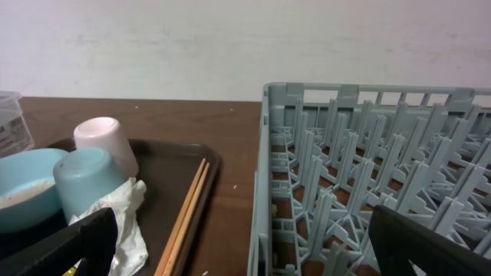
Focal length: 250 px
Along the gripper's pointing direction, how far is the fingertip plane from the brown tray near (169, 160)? The brown tray near (169, 160) is 27.7 cm ahead.
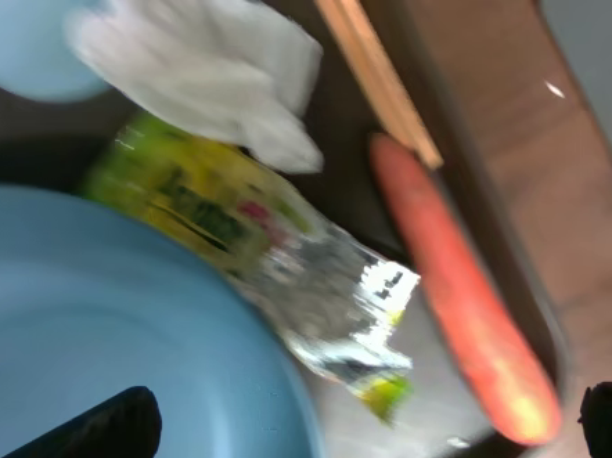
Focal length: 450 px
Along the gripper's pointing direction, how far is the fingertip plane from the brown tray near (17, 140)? The brown tray near (17, 140) is 10.7 cm ahead.
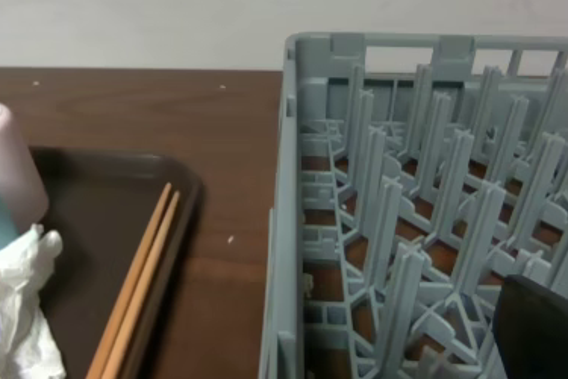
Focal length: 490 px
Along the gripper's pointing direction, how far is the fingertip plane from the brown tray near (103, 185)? The brown tray near (103, 185) is 28.1 cm ahead.
